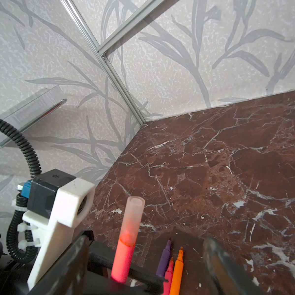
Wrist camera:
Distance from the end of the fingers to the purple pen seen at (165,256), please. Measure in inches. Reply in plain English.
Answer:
The purple pen seen at (165,256) lies roughly 11.2 inches from the fingertips.
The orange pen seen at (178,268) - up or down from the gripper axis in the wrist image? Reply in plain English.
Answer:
To face the orange pen seen at (178,268) head-on, the arm should shift in its camera frame down.
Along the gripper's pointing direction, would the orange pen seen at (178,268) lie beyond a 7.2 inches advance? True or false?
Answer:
false
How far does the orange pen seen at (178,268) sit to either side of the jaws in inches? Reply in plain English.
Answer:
Taken left-right from the claw, the orange pen seen at (178,268) is located 2.6 inches right.
